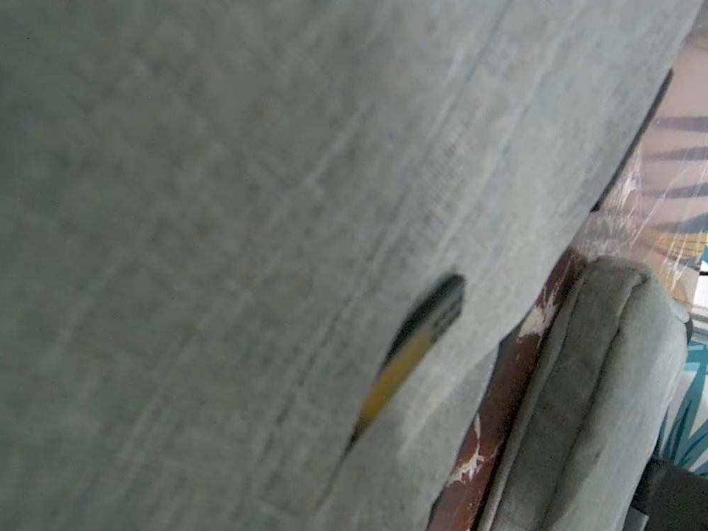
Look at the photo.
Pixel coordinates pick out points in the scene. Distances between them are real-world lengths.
Euclidean the spot at column 563, row 470–the spot at column 639, row 428: 0.115 m
real distance the spot at column 699, row 256 to the spot at column 481, row 455: 0.502 m
depth to the spot at column 563, row 470: 0.225 m
the spot at column 548, row 455 to the spot at column 623, row 195 dist: 0.135 m
the spot at column 623, row 195 depth: 0.277 m
